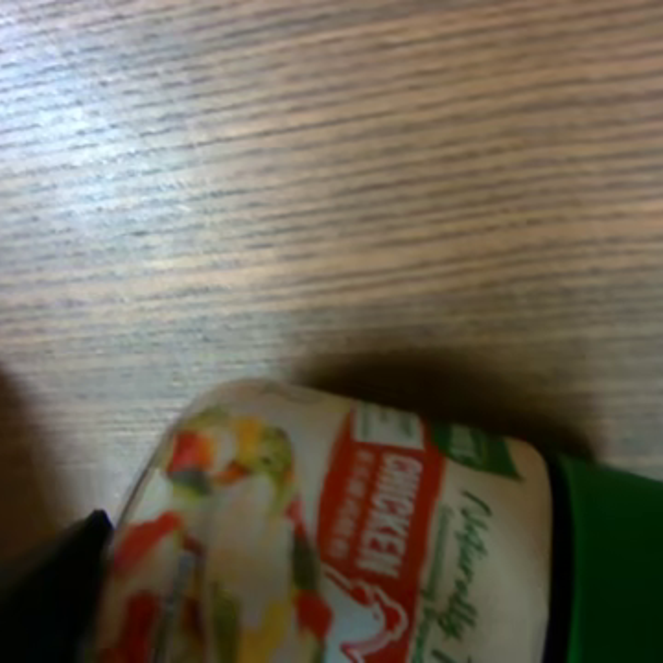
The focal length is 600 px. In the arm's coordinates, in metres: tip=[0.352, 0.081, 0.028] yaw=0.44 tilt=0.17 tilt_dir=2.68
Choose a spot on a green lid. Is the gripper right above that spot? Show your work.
Green lid: at (652, 614)
Where the gripper would land: (402, 548)
Gap right in the image: about 0.033 m
Gap up in the image: about 0.003 m
Image right, in the arm's axes = (cos(yaw), sin(yaw)) = (cos(0.44), sin(0.44)) = (0.905, 0.426)
Image up, in the arm's axes = (-sin(yaw), cos(yaw)) = (-0.426, 0.905)
Move = gap right * image right + gap up * image up = 0.033 * (0.905, 0.426) + 0.003 * (-0.426, 0.905) = (0.029, 0.017) m
Target = tip + move = (0.352, 0.081) + (0.029, 0.017) = (0.381, 0.098) m
Length of the move = sqrt(0.029^2 + 0.017^2) = 0.034 m
Lined up (within 0.02 m)? 0.034 >= 0.02, so no
